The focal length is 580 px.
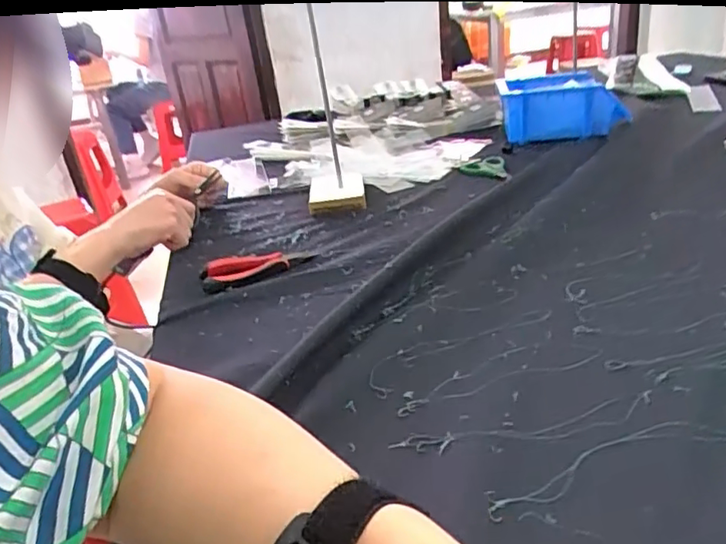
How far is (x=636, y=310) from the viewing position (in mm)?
442

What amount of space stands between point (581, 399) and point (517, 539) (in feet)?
0.38

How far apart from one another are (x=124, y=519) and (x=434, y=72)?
7.271 feet

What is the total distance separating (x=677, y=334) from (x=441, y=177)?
433 mm

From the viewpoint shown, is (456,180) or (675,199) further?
(456,180)

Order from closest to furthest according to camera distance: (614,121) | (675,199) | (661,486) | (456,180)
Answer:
(661,486), (675,199), (456,180), (614,121)

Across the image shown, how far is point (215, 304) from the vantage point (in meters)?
0.55

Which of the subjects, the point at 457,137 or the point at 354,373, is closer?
the point at 354,373

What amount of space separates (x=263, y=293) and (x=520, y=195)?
312 mm

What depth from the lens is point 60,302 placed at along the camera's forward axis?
0.924ft

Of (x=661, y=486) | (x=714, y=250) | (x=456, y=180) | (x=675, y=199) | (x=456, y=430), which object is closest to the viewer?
(x=661, y=486)

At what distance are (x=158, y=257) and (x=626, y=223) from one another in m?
0.62

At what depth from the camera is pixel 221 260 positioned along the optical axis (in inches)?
23.31

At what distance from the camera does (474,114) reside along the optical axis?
94.3 cm

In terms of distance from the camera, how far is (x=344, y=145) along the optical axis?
95.4 centimetres

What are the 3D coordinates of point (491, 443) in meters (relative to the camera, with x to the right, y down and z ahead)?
(0.073, 0.099, 0.333)

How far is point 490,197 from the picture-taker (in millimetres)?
652

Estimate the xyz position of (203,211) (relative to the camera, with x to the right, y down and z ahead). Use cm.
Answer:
(-21.4, -8.1, 77.8)

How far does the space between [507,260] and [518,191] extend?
0.16 m

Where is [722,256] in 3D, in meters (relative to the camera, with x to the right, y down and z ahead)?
(0.314, -0.014, 0.508)

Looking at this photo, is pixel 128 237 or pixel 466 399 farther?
pixel 128 237

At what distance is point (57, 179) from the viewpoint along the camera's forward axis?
2.22 meters

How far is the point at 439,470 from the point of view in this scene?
1.074 ft
